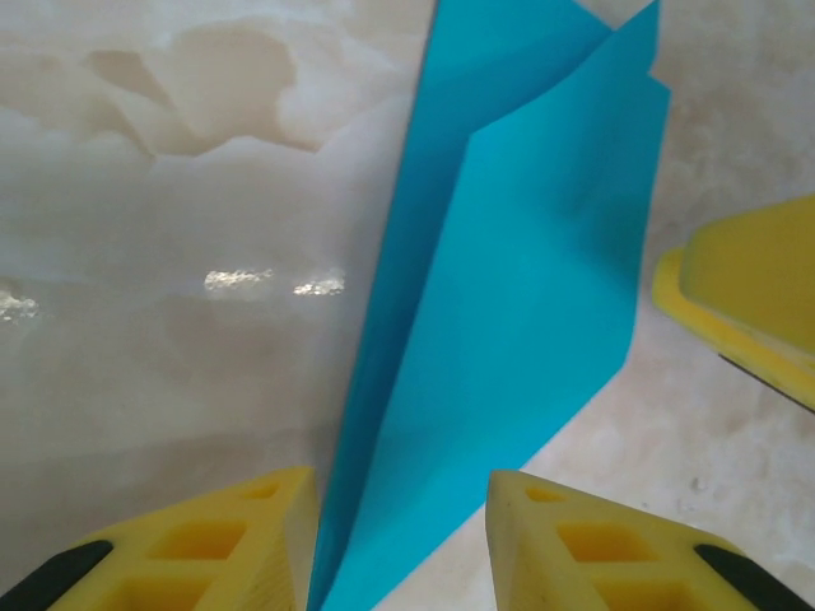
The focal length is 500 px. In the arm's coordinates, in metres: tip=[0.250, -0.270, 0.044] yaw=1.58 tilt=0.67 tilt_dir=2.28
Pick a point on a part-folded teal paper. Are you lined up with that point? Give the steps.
Part-folded teal paper: at (499, 323)
Spot straight below the gripper: (337, 447)
Gap right in the image: about 0.048 m
Gap up in the image: about 0.029 m
Image right, in the arm's axes = (cos(yaw), sin(yaw)) = (cos(1.58), sin(1.58)) = (-0.009, 1.000)
Image up, in the arm's axes = (-sin(yaw), cos(yaw)) = (-1.000, -0.009)
Move = gap right * image right + gap up * image up = 0.048 * (-0.009, 1.000) + 0.029 * (-1.000, -0.009) = (-0.029, 0.048) m
Goal = tip + move = (0.250, -0.270) + (-0.029, 0.048) = (0.221, -0.222) m
Length of the move = sqrt((-0.029)^2 + 0.048^2) = 0.056 m
Lined up (within 0.02 m)? 0.056 >= 0.02, so no
